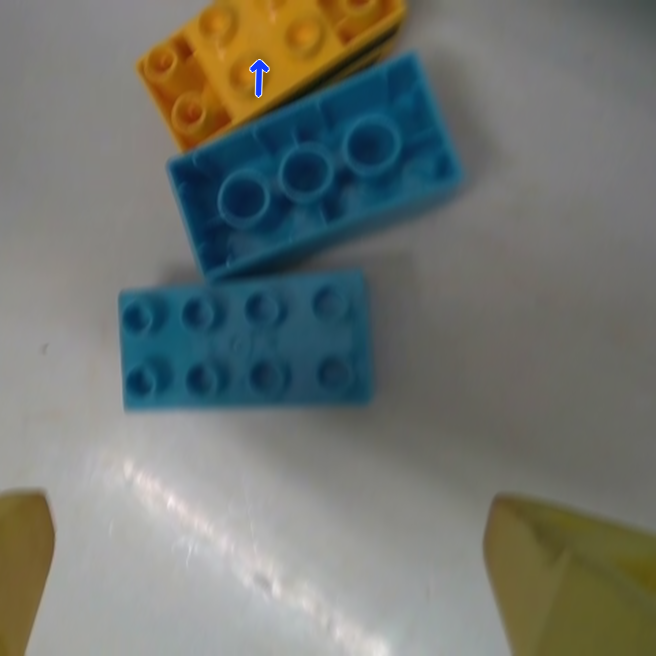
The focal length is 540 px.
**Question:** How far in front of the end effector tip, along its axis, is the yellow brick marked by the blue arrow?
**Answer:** 7.3 cm

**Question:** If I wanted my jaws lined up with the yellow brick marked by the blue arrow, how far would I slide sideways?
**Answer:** 0.3 cm left

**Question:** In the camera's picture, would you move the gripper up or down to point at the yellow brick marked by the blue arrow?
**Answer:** Up

